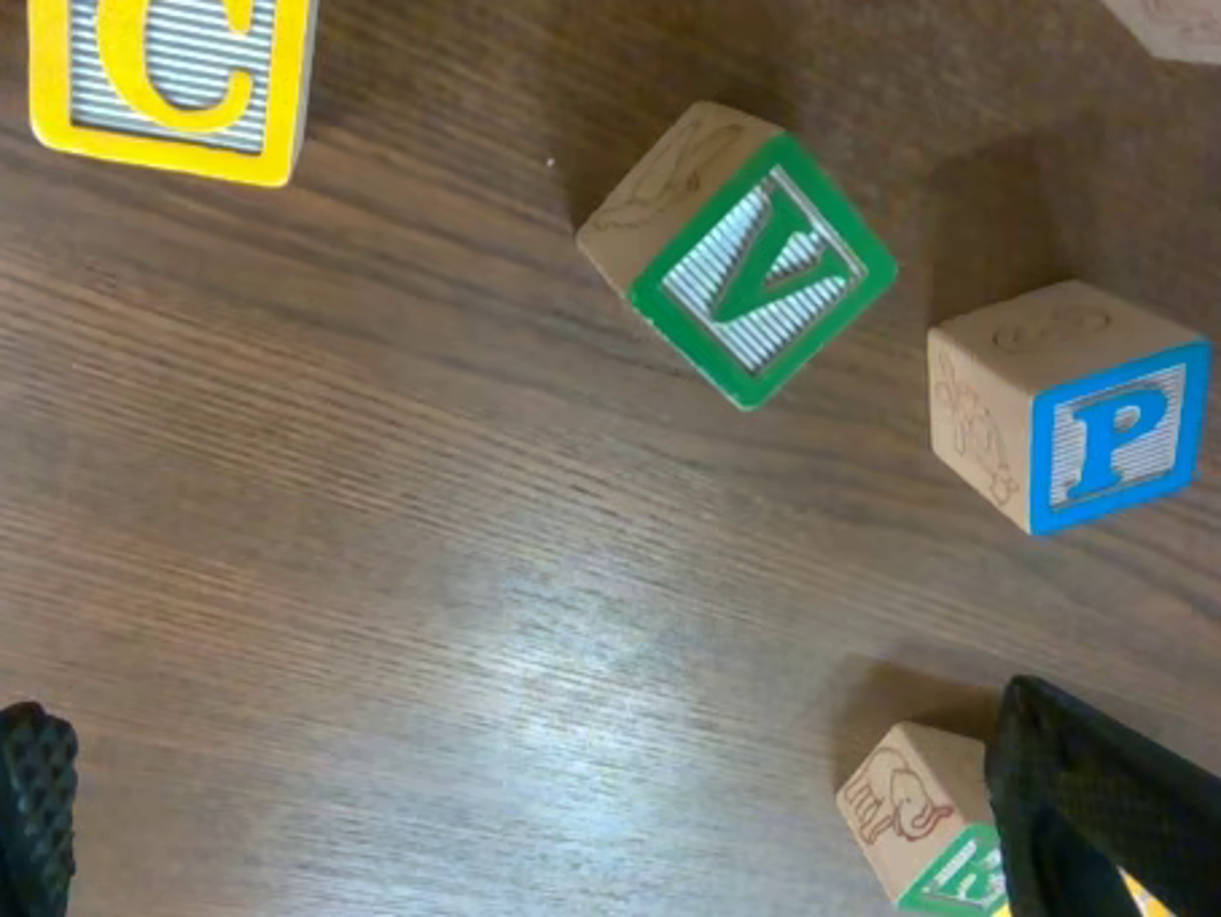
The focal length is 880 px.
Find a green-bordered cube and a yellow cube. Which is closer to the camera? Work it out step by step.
Green-bordered cube: pixel (727, 237), depth ≈ 11.9 cm
Yellow cube: pixel (170, 33), depth ≈ 9.9 cm
Compare the depths: 9.9 < 11.9
Answer: yellow cube
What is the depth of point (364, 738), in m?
0.193
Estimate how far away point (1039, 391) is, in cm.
14.0
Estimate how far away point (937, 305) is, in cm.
16.3
